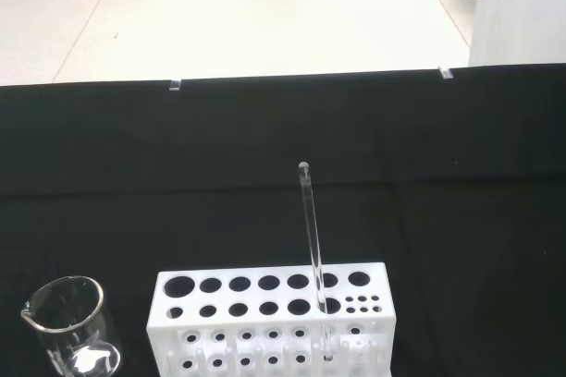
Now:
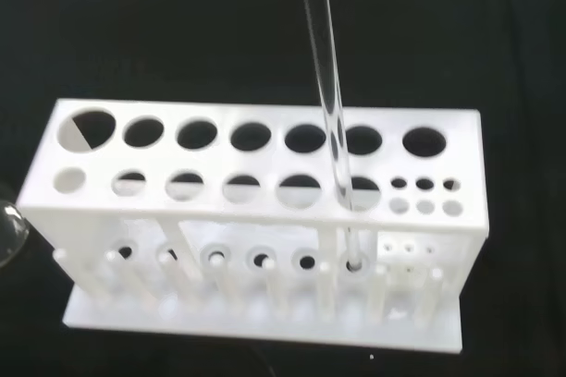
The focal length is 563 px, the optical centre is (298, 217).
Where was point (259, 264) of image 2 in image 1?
[273, 362]
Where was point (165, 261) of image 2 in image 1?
[227, 353]
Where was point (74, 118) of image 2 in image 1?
[170, 281]
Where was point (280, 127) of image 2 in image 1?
[284, 277]
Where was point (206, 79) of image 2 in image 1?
[223, 259]
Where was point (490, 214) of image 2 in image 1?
[402, 323]
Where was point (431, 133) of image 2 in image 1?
[361, 274]
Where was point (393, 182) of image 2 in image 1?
[346, 299]
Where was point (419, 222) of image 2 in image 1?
[361, 316]
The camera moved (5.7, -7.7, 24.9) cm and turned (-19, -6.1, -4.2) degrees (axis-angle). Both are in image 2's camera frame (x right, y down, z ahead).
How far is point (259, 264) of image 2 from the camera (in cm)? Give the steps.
Same point in image 1: (273, 362)
Lens distortion: small
Without the rotation = (273, 362) rotated by (19, 6.1, 4.2) degrees = (330, 172)
Shift in y = 172 - 264 = -92 px
Pixels from centre = 172 - 217 = -45 px
Depth = (focal length * move down - pixels from centre * move ahead) / shift = (563 * (-7.7) - (-45) * 24.9) / (-92) = (-4335.1 - (-1120.5)) / (-92) = -3214.6 / (-92) = 34.9 cm
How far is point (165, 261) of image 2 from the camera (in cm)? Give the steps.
Same point in image 1: (227, 353)
Lens distortion: small
Without the rotation = (227, 353) rotated by (19, 6.1, 4.2) degrees = (286, 160)
Shift in x = 286 - 165 = 121 px
Pixels from centre = 286 - 298 = -12 px
Depth = (focal length * move right - pixels from centre * move ahead) / shift = (563 * 5.7 - (-12) * 24.9) / 121 = (3209.1 - (-298.8)) / 121 = 3507.9 / 121 = 29.0 cm
